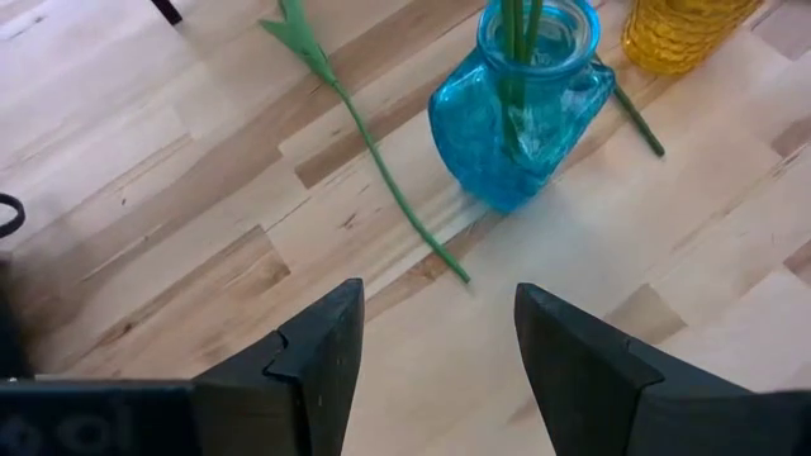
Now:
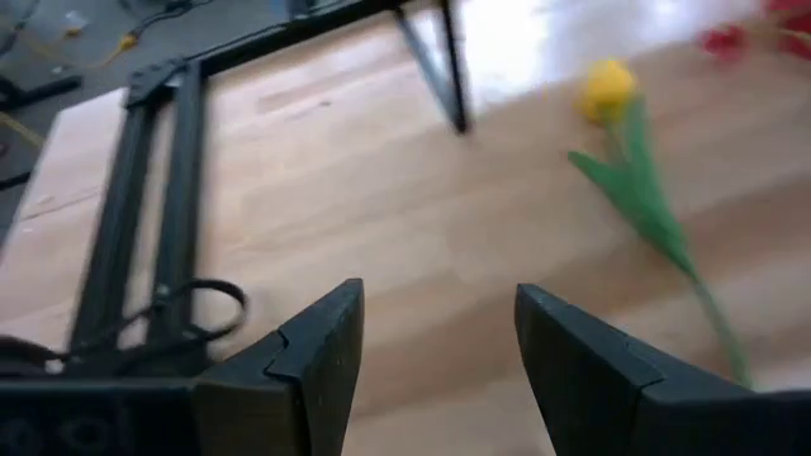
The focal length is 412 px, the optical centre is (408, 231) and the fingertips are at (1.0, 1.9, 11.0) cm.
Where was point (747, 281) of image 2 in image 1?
[371, 85]
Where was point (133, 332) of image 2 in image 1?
out of view
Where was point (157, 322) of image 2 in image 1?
out of view
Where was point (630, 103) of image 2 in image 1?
out of view
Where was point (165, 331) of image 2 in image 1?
out of view
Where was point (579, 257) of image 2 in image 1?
[272, 97]
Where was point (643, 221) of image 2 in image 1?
[306, 57]
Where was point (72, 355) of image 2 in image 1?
out of view
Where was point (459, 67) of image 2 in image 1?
out of view
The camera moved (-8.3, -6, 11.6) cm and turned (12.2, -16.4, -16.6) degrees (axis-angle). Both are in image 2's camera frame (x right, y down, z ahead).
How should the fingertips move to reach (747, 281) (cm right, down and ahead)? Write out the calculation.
Same point in image 1: (371, 85)
Lens distortion: small
With the camera's turn undone = (371, 85) rotated by (-12.2, 16.4, 16.6) degrees = (518, 188)
Disparity in x = 518 − 747 = -229 px
Pixels from centre = 518 − 408 = 110 px
Depth = (focal length × move right − pixels from centre × move ahead) / disparity = (412 × (-8.3) − 110 × 11.6) / (-229) = (-3419.6 − 1276) / (-229) = -4695.6 / (-229) = 20.5 cm
Right of the camera ≈ 17.1 cm
Down from the camera ≈ 2.6 cm
From the fingertips = (right, down, depth) − fingertips = (17.1, 2.6, 20.5) − (1.0, 1.9, 11.0) = (16.1, 0.7, 9.5) cm
Is that point where the fingertips would close? no
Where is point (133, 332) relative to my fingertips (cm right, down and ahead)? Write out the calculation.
Same point in image 1: out of view, so can't triangulate
Estimated depth ≈ 26.4 cm
Right of the camera ≈ -17.8 cm
Down from the camera ≈ 6.6 cm
From the fingertips = (right, down, depth) − fingertips = (-17.8, 6.6, 26.4) − (1.0, 1.9, 11.0) = (-18.8, 4.7, 15.4) cm
Is that point where the fingertips would close? no
